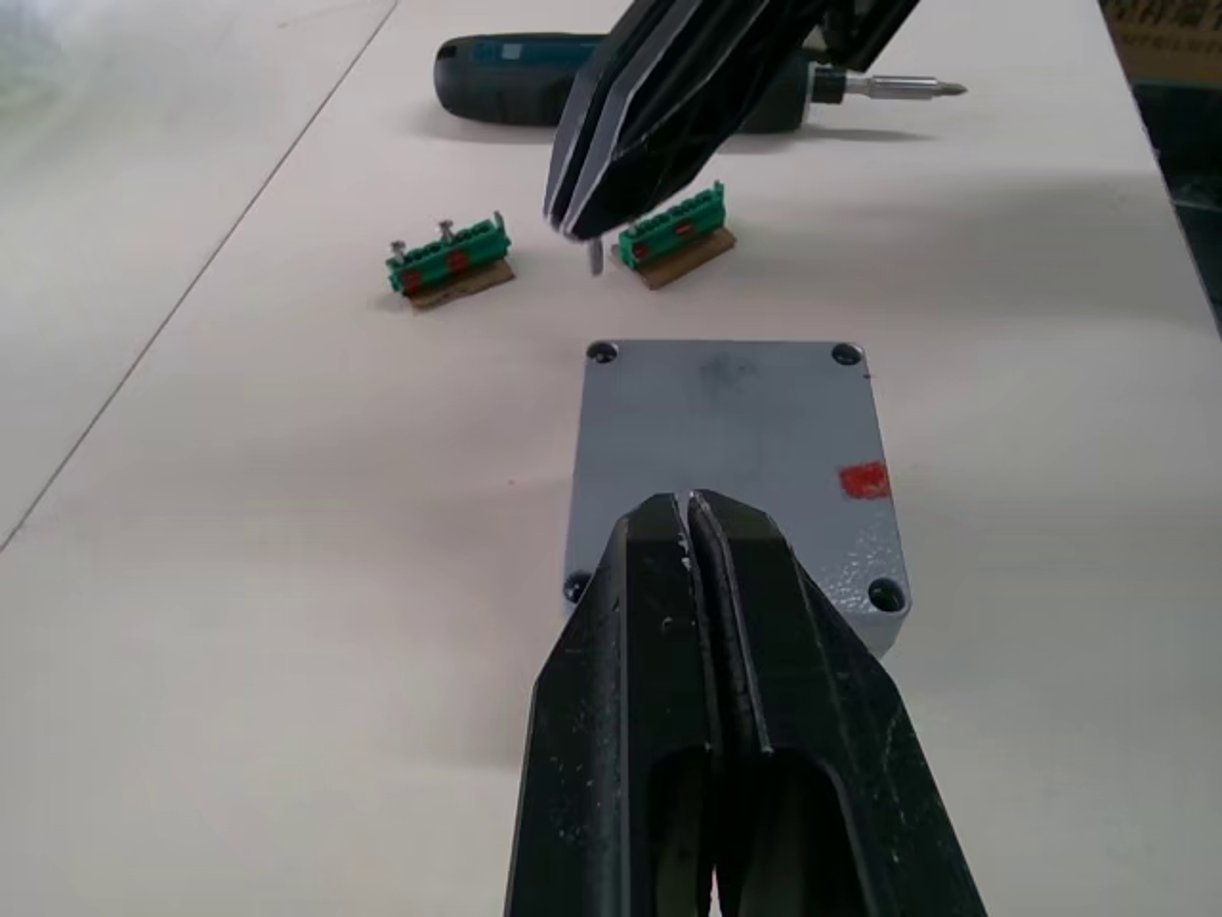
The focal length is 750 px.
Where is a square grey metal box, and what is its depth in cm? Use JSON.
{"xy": [766, 425], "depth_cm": 17.8}
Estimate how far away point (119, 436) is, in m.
0.270
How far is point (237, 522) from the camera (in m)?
0.246
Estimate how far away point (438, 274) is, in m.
0.294
